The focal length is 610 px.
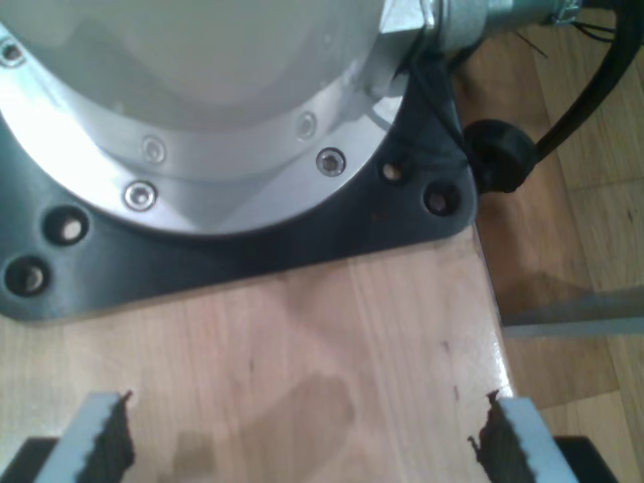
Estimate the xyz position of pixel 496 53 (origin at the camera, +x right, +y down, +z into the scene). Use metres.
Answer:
(0.287, -0.319, 1.025)

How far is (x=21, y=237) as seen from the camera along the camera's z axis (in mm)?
172

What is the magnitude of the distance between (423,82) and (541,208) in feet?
2.914

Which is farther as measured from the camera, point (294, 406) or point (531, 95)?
point (531, 95)

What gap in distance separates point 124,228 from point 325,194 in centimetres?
5.8

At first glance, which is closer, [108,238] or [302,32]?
[302,32]

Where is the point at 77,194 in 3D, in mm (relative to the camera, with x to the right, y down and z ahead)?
(-67, -14, 168)

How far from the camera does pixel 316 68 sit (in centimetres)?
12.7

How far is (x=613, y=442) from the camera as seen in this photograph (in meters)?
0.965

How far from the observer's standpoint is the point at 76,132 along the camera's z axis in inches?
6.67

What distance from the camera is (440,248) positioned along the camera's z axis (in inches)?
7.69

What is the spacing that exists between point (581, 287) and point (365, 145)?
3.001 feet

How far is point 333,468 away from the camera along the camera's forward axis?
0.182 meters

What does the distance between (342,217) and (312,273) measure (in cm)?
1.9

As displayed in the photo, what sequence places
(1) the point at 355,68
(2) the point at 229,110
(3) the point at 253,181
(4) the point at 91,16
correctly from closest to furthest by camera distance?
(4) the point at 91,16, (2) the point at 229,110, (1) the point at 355,68, (3) the point at 253,181

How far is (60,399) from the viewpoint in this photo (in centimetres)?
17.3

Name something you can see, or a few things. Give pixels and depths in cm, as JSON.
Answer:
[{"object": "black base plate", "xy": [243, 253], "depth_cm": 18.1}]

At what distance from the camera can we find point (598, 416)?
96.9 cm
